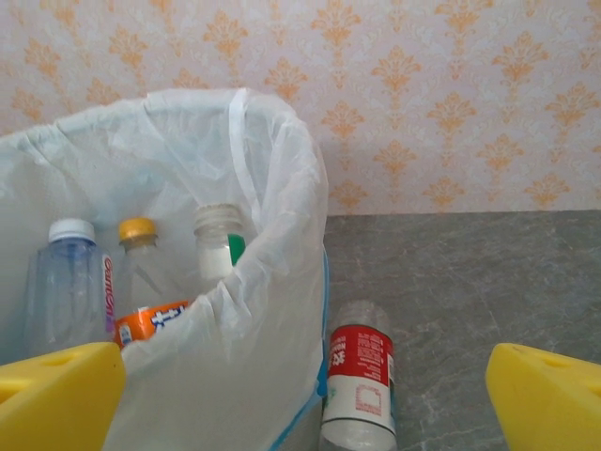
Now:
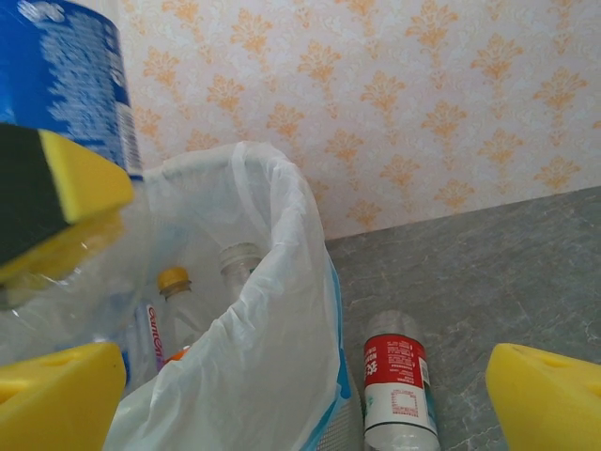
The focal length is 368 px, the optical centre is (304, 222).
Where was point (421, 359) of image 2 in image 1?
[389, 355]
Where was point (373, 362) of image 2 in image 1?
[340, 352]
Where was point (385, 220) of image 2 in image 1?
[368, 206]
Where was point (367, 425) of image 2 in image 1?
[326, 417]
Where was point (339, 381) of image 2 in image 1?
[319, 378]
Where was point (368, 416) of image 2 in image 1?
[328, 408]
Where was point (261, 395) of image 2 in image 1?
[242, 393]
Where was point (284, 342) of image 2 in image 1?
[278, 333]
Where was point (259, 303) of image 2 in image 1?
[259, 282]
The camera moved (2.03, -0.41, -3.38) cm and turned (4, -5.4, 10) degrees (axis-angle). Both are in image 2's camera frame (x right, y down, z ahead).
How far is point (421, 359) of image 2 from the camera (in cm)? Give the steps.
Same point in image 1: (389, 355)
Lens distortion: small
Corrected for the turn = (389, 355) rotated by (-4, 5.4, -10) degrees = (455, 368)
Disparity in x = 455 - 421 = 34 px
Pixels from centre = 455 - 304 = 151 px
Depth = (focal length × move right - pixels from centre × move ahead) / disparity = (368 × 2.03 - 151 × (-3.38)) / 34 = (747.04 - (-510.38)) / 34 = 1257.42 / 34 = 37.0 cm
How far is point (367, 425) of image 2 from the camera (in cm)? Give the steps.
Same point in image 1: (326, 417)
Lens distortion: small
Corrected for the turn = (326, 417) rotated by (-4, 5.4, -10) degrees = (401, 444)
Disparity in x = 401 - 367 = 34 px
Pixels from centre = 401 - 304 = 97 px
Depth = (focal length × move right - pixels from centre × move ahead) / disparity = (368 × 2.03 - 97 × (-3.38)) / 34 = (747.04 - (-327.86)) / 34 = 1074.9 / 34 = 31.6 cm
